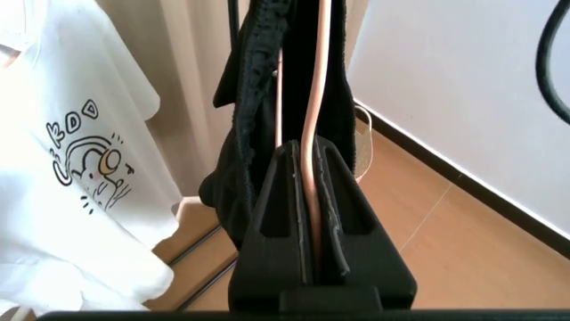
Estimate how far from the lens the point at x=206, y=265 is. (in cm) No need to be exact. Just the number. 115
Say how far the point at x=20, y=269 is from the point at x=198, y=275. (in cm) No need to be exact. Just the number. 84
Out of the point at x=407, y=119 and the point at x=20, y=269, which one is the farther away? point at x=407, y=119
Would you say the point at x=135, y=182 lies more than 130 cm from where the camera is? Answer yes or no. no
